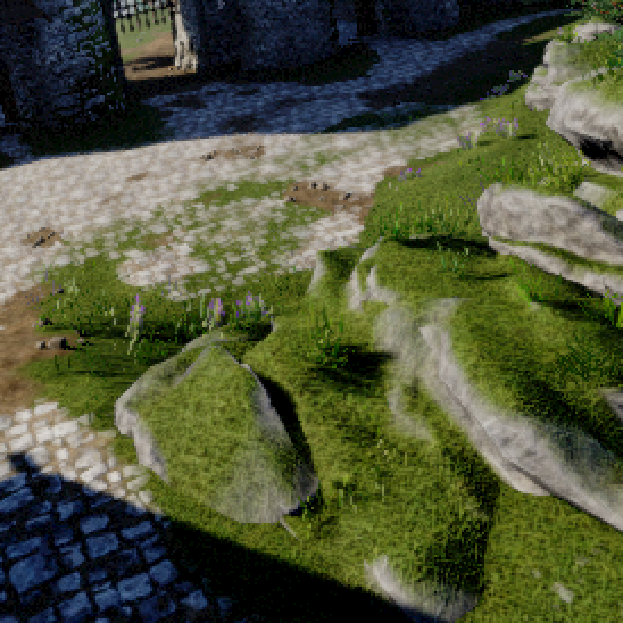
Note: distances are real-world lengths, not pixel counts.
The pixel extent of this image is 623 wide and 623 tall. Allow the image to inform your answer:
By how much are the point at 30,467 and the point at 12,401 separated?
1686mm

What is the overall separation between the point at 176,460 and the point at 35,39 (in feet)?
85.8

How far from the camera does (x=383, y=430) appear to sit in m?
9.29

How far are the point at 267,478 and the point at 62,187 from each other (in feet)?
56.8

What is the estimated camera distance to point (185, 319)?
49.2ft

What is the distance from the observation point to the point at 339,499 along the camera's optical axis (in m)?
8.53

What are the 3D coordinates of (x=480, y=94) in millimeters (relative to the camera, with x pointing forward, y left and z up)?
(27773, -6151, 8083)

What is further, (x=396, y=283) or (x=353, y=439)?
(x=396, y=283)

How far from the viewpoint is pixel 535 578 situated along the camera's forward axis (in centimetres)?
780

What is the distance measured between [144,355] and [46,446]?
12.3ft

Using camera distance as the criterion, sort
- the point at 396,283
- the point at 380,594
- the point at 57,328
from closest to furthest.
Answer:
the point at 380,594, the point at 396,283, the point at 57,328

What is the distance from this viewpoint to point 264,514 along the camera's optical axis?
8.51 meters

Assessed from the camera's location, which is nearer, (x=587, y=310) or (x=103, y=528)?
(x=103, y=528)

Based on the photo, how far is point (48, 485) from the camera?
900cm

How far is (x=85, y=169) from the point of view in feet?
80.5

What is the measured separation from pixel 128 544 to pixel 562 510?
4.36 metres

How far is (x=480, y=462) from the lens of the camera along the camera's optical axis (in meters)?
8.87

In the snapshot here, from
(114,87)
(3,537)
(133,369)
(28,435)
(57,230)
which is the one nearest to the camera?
(3,537)

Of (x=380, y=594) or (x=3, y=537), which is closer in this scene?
(x=380, y=594)

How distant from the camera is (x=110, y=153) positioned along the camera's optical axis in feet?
85.7

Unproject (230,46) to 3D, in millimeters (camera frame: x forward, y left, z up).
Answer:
(37763, 4170, 14253)

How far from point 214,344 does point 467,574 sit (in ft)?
15.1

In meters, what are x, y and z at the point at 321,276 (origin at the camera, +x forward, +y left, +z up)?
(12.70, -0.12, 0.63)
